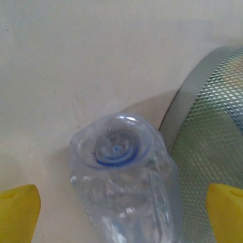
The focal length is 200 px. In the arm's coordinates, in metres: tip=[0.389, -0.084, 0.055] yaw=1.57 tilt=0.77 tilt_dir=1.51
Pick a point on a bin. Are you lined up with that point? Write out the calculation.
Bin: pixel (226, 125)
Going straight down, the gripper lands at: (121, 194)
Offset right in the image ≈ 0.085 m
Offset up in the image ≈ 0.007 m
Image right, in the arm's axes = (cos(yaw), sin(yaw)) = (cos(1.57), sin(1.57)) = (0.001, 1.000)
Image up, in the arm's axes = (-sin(yaw), cos(yaw)) = (-1.000, 0.001)
Move = offset right × image right + offset up × image up = 0.085 × (0.001, 1.000) + 0.007 × (-1.000, 0.001) = (-0.007, 0.085) m
Goal = tip + move = (0.389, -0.084) + (-0.007, 0.085) = (0.382, 0.001) m
Length of the move = √((-0.007)² + 0.085²) = 0.085 m
Lined up (within 0.02 m)? 0.085 ≥ 0.02, so no
